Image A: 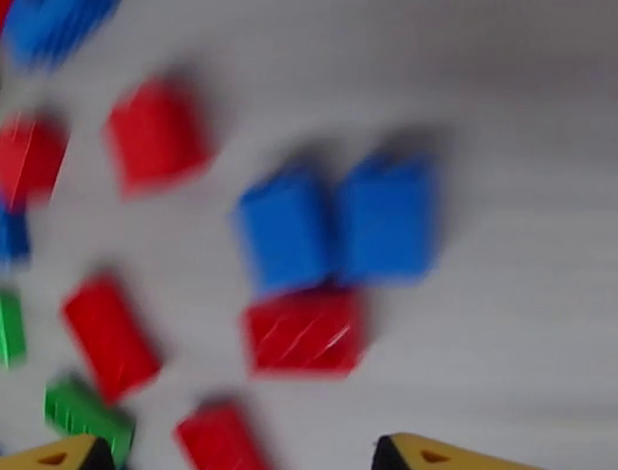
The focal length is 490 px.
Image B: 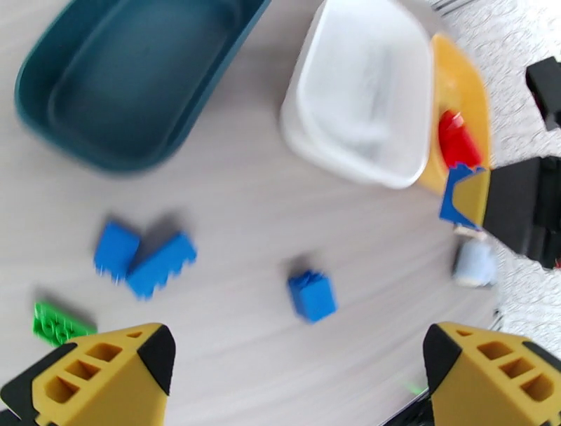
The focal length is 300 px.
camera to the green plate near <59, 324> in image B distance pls It's 17.0cm away.
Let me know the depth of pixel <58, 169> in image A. About 26.1cm from the camera.
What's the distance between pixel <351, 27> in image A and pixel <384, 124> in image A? That's roughly 4.3cm.
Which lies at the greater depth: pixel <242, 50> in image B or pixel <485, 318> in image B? It would be pixel <485, 318> in image B.
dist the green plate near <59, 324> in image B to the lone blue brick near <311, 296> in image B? It's about 23.6cm.
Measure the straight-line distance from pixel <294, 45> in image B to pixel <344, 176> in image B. Approximately 16.4cm.
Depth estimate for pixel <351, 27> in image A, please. About 19.2cm from the camera.
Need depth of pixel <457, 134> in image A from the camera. Its depth is about 18.6cm.
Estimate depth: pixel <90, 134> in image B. It's 20.4cm away.
